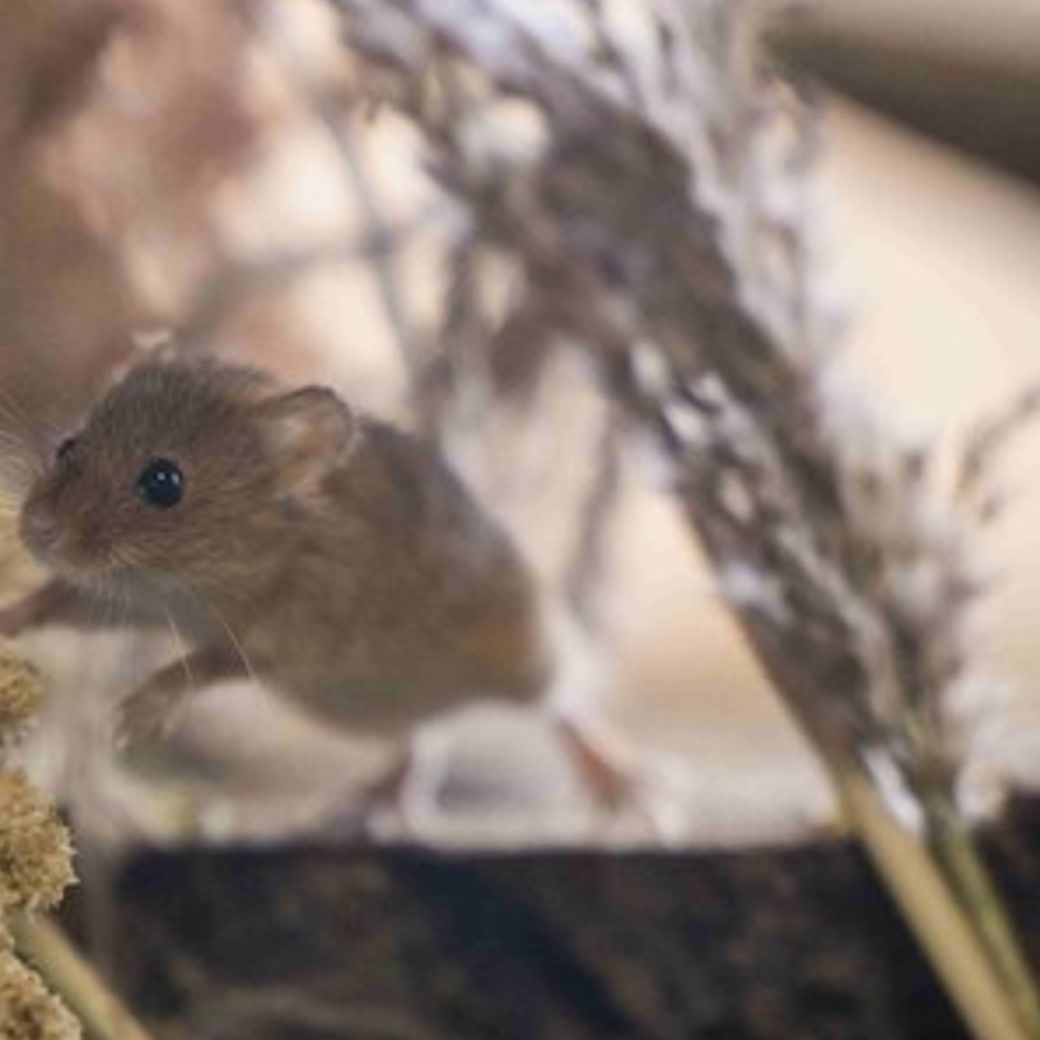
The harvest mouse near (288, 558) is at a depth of 187 millimeters.
